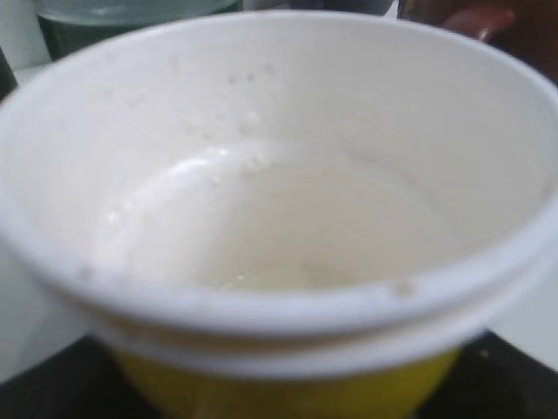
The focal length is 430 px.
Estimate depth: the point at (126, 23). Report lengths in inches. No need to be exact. 4 in
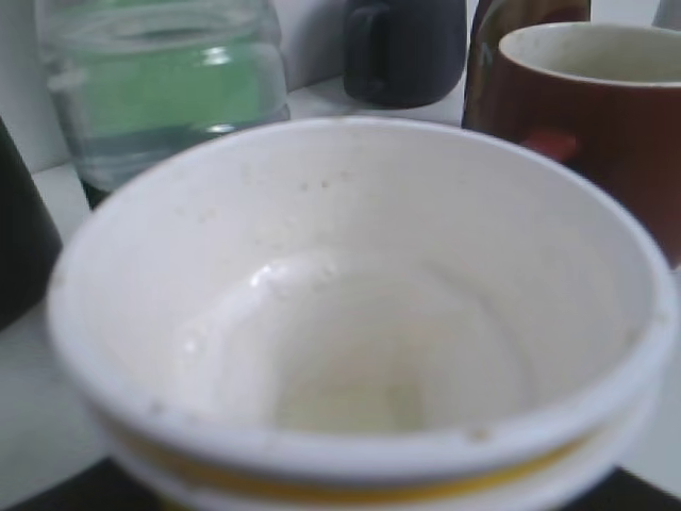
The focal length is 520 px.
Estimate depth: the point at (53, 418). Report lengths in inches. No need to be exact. 6 in
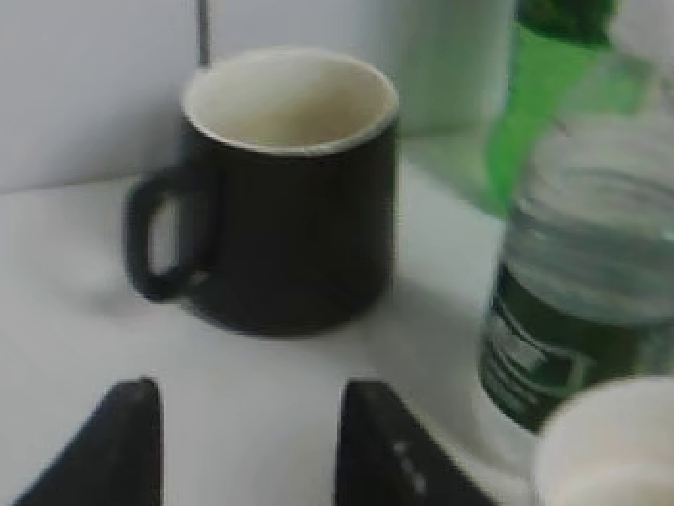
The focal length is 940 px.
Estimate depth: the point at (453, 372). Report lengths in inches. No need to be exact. 14 in
